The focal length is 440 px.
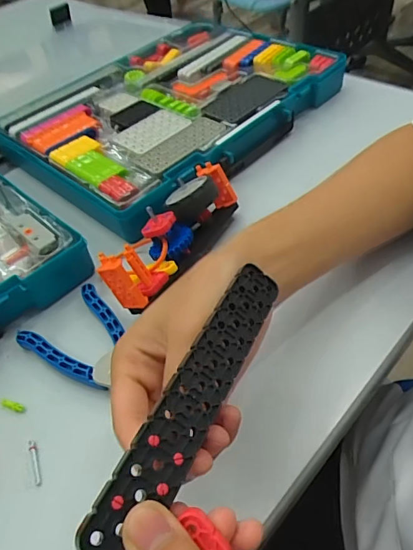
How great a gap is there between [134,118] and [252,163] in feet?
0.460

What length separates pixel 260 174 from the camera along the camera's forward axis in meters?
0.466

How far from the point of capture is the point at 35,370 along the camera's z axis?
12.98 inches

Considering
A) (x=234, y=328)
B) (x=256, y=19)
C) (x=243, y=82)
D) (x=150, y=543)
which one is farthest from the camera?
(x=256, y=19)

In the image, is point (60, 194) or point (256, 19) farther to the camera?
point (256, 19)

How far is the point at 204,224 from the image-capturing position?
39.1cm

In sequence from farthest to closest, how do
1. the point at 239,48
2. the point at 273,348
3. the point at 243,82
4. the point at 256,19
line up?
the point at 256,19, the point at 239,48, the point at 243,82, the point at 273,348

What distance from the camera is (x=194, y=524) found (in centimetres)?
16.3

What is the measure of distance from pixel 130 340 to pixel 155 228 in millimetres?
136

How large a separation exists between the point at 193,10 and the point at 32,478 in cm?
262.7

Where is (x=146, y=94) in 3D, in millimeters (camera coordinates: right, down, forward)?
(-70, -213, 515)

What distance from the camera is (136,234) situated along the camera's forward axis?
398mm

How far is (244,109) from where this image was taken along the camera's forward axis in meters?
0.475

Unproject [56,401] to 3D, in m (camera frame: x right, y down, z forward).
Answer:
(-0.108, 0.091, 0.314)

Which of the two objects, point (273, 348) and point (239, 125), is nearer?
point (273, 348)

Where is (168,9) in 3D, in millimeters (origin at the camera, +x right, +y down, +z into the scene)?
(-205, -1424, 2337)

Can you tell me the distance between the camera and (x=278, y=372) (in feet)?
1.037

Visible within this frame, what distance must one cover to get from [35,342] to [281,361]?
0.185 meters

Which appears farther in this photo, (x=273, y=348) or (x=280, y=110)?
(x=280, y=110)

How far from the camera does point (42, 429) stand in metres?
0.300

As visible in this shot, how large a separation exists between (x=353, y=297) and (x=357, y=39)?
4.575ft

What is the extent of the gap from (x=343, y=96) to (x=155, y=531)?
54.0 cm

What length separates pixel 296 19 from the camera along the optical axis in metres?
1.244
